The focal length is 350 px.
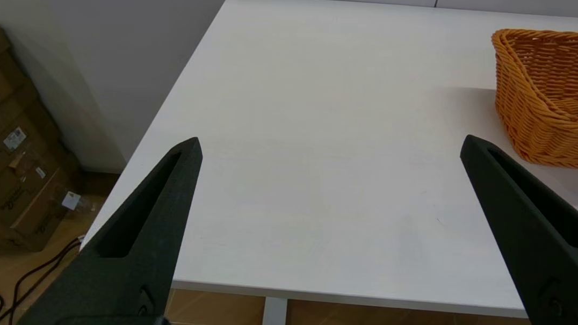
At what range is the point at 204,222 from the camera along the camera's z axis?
32.7 cm

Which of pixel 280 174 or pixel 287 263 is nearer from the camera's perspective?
pixel 287 263

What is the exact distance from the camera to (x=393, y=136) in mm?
411

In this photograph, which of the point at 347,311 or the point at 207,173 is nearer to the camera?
the point at 207,173

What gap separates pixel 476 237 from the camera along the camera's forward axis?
316 millimetres

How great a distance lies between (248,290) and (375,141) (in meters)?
0.22

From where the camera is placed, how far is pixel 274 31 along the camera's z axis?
0.59 meters

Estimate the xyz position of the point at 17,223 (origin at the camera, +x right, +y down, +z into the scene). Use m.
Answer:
(-0.739, 0.166, 0.987)

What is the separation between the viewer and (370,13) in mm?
646

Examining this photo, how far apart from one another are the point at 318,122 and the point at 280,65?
0.14 m

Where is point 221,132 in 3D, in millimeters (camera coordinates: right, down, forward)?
(-79, -35, 411)

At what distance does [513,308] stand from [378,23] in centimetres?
50.6

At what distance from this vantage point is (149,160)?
376mm

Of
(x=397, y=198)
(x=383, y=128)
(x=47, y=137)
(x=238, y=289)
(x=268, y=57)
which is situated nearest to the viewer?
(x=238, y=289)

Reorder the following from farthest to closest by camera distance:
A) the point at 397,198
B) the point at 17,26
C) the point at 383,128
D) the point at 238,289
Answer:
the point at 17,26
the point at 383,128
the point at 397,198
the point at 238,289

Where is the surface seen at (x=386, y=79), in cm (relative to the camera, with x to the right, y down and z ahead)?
(14.2, -12.1, 49.6)

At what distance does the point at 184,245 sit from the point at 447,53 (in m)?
0.49

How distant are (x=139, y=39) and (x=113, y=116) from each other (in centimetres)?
28.5

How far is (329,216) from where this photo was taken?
0.33 meters

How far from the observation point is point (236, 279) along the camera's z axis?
29.0 cm

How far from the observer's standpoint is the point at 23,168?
0.98 m

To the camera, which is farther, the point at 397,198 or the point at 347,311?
the point at 347,311

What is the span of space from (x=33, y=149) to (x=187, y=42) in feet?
1.89
